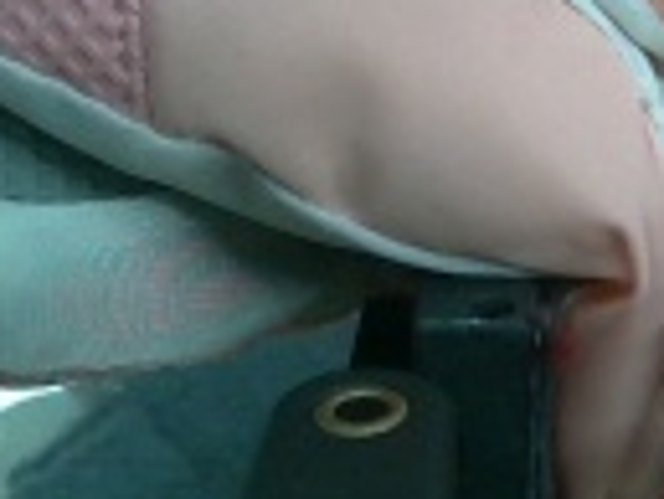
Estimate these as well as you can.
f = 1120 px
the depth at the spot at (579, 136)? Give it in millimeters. 78
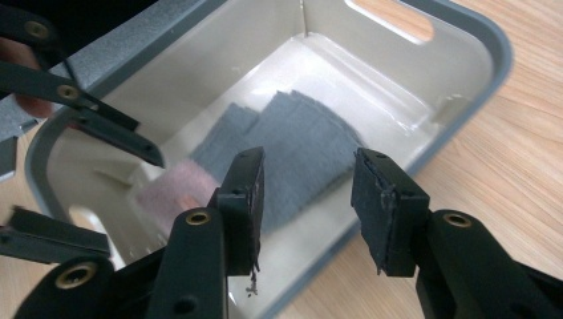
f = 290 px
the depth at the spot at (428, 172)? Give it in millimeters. 226
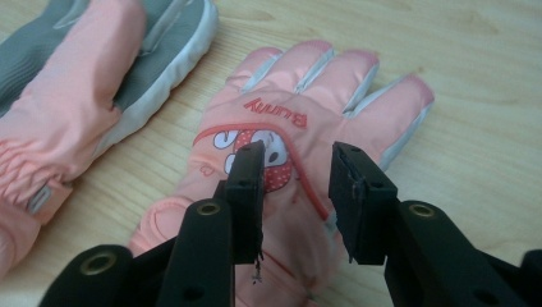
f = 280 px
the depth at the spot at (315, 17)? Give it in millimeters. 214
